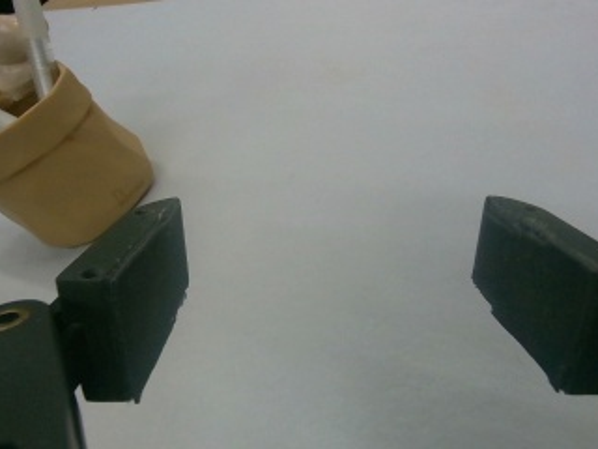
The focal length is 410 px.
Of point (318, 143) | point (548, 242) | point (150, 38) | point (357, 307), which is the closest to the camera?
point (548, 242)

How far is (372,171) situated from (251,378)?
11.7 cm

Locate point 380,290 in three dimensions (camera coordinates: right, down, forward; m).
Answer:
(0.034, 0.028, 0.169)

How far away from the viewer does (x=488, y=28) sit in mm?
260

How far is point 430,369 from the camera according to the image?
0.14m

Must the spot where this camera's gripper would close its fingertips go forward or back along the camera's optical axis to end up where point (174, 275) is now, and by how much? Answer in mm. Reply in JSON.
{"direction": "back", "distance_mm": 20}

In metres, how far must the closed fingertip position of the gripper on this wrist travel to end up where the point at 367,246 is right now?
0.07

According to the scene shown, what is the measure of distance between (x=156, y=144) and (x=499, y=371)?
240 millimetres

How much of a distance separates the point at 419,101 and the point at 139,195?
0.569 ft

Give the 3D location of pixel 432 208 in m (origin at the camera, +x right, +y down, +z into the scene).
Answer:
(0.062, -0.007, 0.188)

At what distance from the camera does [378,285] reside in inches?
6.74

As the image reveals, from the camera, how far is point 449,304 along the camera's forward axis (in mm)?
158

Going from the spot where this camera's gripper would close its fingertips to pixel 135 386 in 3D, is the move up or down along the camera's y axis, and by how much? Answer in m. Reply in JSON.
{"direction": "down", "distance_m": 0.023}

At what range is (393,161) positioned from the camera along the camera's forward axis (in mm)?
211

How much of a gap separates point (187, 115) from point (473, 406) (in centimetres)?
24.9

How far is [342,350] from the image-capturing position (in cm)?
15.8

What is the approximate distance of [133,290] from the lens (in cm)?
7.4

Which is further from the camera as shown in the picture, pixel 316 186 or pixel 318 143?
pixel 318 143

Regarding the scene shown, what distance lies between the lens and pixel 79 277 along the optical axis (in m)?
0.07

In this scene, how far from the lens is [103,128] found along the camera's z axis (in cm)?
21.4

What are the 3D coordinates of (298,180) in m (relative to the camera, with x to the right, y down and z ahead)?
(0.000, -0.024, 0.221)

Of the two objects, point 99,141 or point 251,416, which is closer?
point 251,416

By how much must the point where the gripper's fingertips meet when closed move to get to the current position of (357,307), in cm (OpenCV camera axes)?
(1.5, 2.8, 5.5)

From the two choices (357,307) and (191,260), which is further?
(191,260)

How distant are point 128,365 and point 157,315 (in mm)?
14

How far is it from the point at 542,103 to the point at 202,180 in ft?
0.62

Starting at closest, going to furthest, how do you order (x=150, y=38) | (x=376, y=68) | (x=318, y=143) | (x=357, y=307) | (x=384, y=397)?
(x=384, y=397) < (x=357, y=307) < (x=318, y=143) < (x=376, y=68) < (x=150, y=38)
